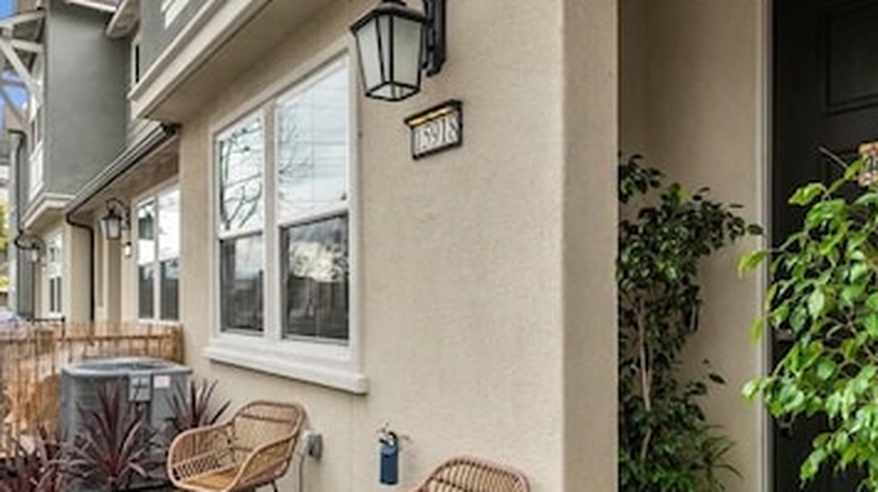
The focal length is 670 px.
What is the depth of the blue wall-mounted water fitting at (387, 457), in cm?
337.9
